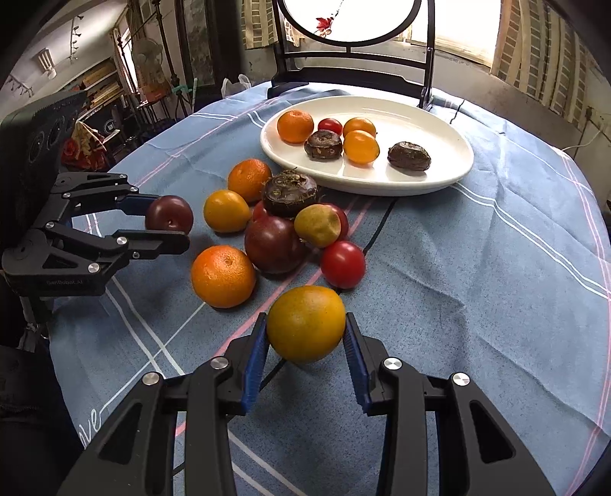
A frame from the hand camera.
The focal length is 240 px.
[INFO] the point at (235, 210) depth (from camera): 180 mm
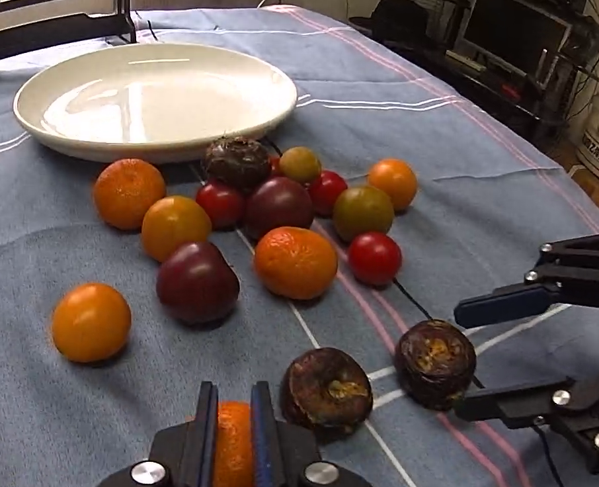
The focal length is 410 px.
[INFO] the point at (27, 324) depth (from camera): 163 mm
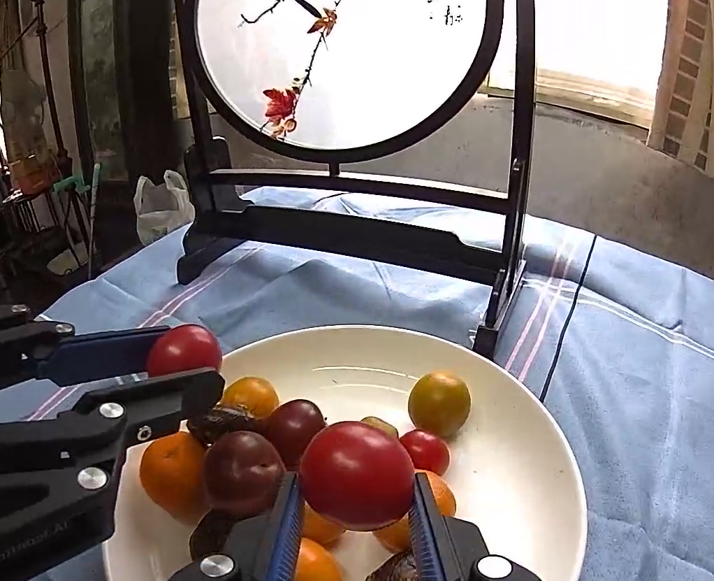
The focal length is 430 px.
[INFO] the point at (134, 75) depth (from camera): 1212 mm
